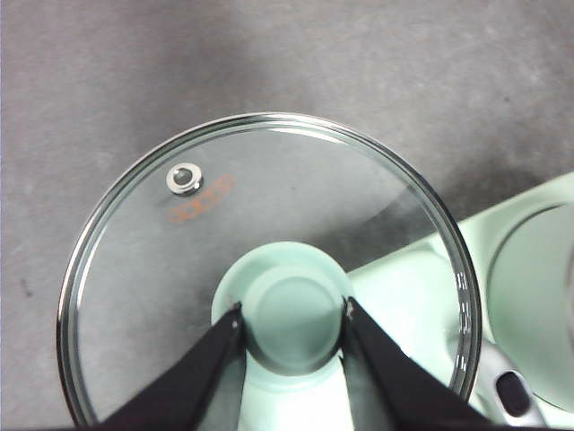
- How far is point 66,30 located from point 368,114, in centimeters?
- It comes to 28.4 cm.
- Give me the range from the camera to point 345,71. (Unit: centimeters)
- Close to 38.5 cm.
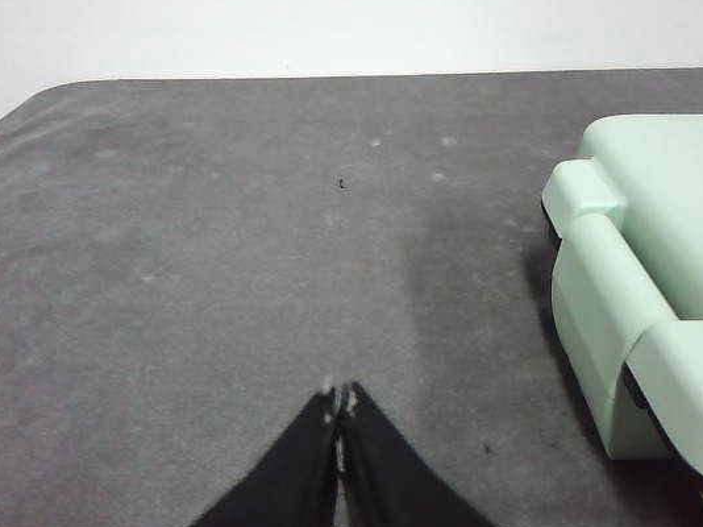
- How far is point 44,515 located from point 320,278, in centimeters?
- It comes to 18.4 cm.
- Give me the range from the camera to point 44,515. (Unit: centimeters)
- Close to 23.2 cm.
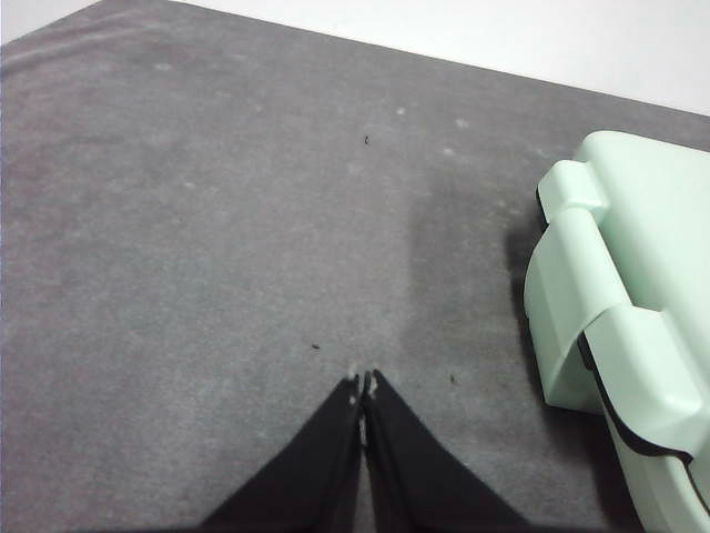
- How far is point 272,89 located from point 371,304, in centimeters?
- It comes to 29.9 cm.
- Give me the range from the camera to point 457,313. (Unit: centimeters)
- Close to 29.9 cm.
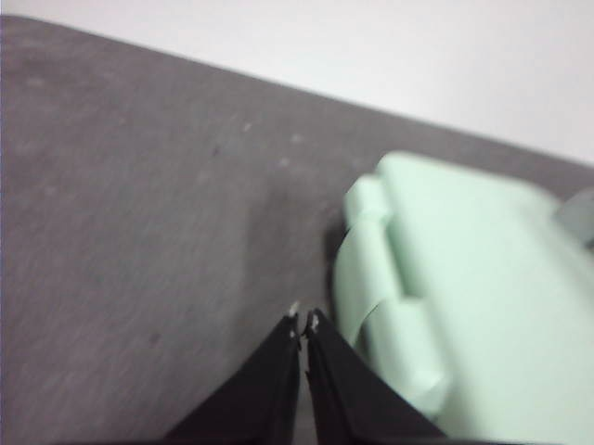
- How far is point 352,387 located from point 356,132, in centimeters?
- It comes to 56.5 cm.
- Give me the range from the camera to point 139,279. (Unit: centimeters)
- Close to 28.8 cm.
